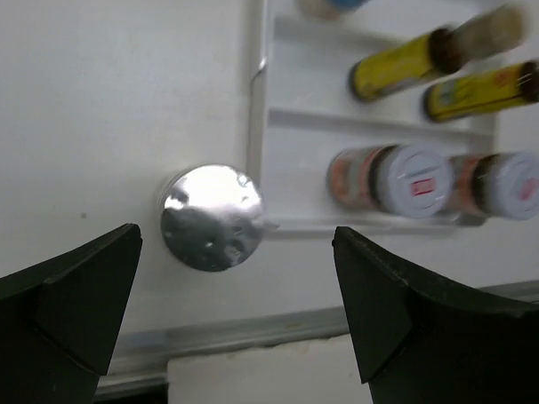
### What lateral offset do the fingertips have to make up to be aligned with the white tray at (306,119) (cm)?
About 6.2 centimetres right.

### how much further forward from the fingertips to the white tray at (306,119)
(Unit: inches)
Looks like 7.7 inches.

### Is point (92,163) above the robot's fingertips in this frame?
Yes.

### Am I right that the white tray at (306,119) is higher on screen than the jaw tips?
Yes.

